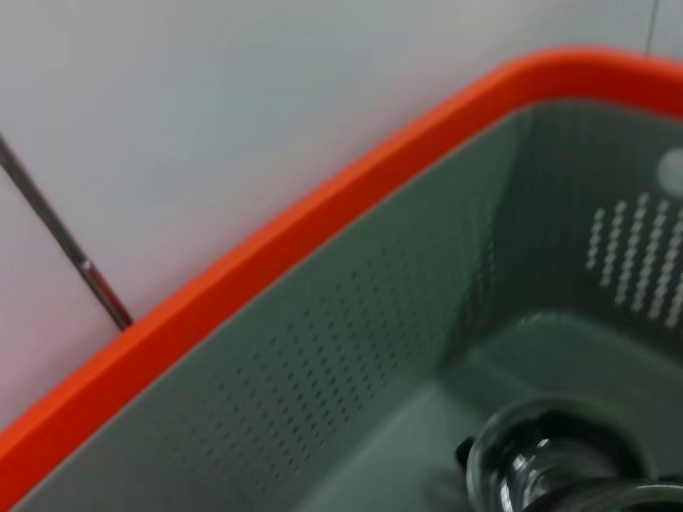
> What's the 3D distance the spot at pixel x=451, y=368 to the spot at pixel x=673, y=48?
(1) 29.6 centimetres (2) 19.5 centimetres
1
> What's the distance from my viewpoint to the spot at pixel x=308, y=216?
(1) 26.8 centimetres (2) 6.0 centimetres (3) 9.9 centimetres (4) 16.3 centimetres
1
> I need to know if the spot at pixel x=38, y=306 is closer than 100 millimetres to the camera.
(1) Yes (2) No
2
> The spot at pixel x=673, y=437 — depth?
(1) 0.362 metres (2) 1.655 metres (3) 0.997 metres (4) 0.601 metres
1
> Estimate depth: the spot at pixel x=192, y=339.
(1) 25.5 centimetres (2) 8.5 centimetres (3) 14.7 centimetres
1
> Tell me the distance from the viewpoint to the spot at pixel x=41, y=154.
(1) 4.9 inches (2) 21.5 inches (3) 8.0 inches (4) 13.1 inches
3
